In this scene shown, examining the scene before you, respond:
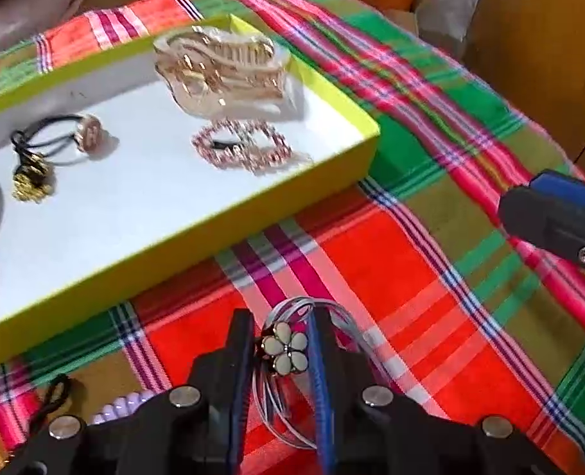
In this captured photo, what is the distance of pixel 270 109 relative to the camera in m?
0.230

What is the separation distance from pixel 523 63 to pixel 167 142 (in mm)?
1057

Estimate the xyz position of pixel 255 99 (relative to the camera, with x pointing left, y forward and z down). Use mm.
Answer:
(20, 211, -77)

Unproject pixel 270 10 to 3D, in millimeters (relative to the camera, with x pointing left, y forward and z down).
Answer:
(19, 306, -199)

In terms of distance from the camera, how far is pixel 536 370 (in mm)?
153

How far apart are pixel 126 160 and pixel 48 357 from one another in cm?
11.0

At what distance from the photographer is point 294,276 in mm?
170

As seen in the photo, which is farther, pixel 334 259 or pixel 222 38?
pixel 222 38

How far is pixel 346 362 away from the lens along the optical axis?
3.73 inches

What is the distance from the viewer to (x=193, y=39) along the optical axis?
0.728 feet

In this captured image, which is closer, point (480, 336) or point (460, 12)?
point (480, 336)

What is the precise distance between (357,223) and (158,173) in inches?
4.06

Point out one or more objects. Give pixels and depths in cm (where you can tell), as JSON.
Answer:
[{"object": "purple spiral tie", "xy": [130, 403]}, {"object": "H-charm tie", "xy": [88, 133]}, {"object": "yellow-green tray", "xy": [155, 252], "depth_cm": 13.9}, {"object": "small black tie", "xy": [56, 393]}, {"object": "plaid cloth", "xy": [413, 265], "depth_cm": 17.9}]

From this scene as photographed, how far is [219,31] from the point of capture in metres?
0.220

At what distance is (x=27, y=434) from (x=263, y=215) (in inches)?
5.40

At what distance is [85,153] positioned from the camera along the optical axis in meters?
0.195

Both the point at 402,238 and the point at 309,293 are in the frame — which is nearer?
the point at 309,293

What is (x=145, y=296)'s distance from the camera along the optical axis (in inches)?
6.11
